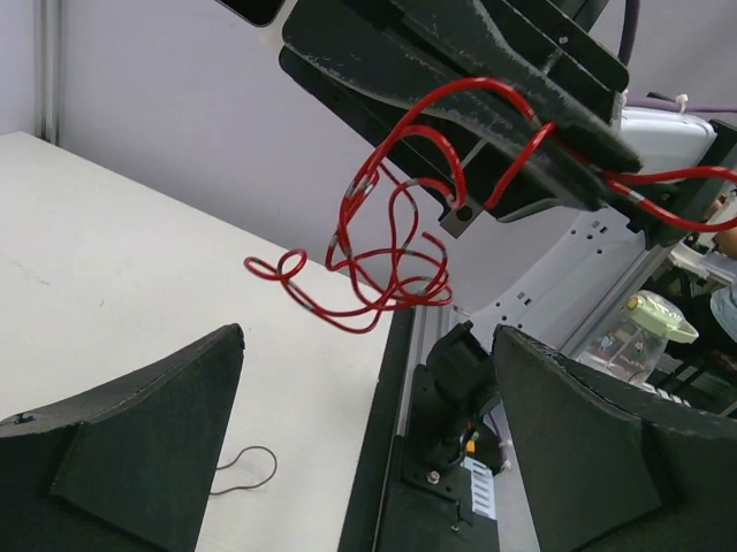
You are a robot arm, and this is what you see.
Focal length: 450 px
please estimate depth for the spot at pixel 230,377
137 mm
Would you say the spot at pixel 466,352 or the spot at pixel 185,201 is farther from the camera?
The spot at pixel 185,201
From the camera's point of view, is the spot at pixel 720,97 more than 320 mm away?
Yes
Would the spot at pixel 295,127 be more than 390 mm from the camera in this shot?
Yes
